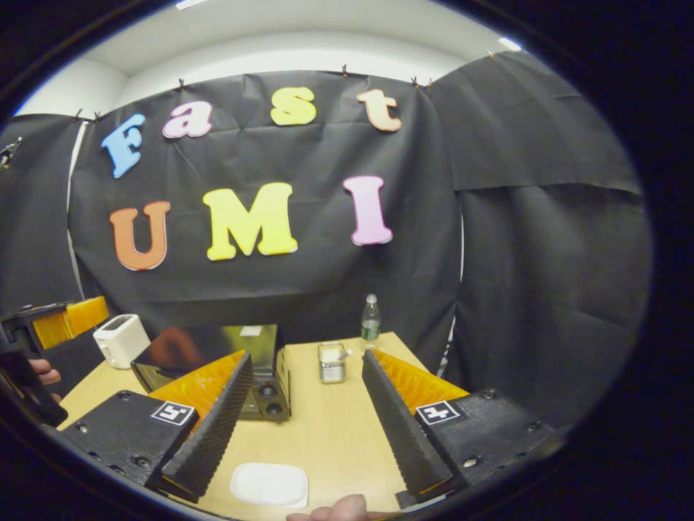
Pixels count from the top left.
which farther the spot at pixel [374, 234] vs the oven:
The spot at pixel [374, 234].
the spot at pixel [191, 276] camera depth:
77.7 cm.
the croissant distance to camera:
No croissant in this image.
